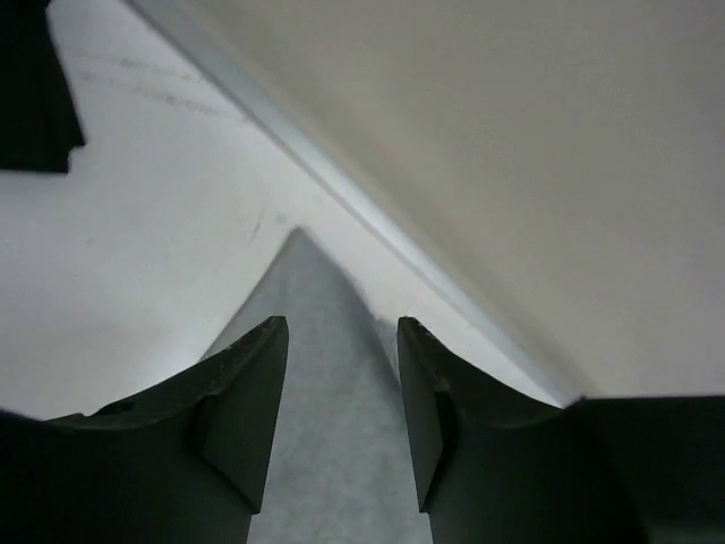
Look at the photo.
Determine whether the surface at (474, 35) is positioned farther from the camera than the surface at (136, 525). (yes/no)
yes

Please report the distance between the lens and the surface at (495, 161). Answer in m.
Around 0.369 m.

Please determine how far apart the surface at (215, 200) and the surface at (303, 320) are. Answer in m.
That's roughly 0.098 m.

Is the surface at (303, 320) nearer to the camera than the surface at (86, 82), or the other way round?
The surface at (86, 82) is in front.

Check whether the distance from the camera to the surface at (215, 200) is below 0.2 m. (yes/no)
no

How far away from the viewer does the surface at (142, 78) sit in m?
Depth: 0.262 m.

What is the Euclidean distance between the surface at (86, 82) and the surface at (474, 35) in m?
The distance is about 0.281 m.

